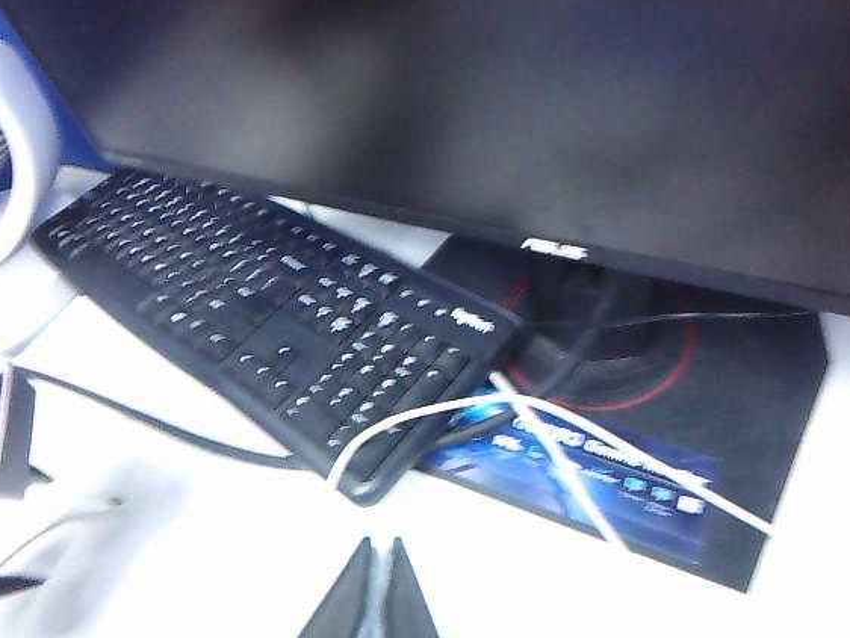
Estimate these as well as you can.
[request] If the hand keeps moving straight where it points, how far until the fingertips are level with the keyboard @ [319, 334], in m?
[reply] Looks like 0.302 m.
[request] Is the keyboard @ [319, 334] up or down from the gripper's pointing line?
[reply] Move the gripper down.
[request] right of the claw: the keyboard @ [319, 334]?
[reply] nope
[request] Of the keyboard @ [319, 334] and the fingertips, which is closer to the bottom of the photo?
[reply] The fingertips are nearer the bottom of the photo than the keyboard @ [319, 334].
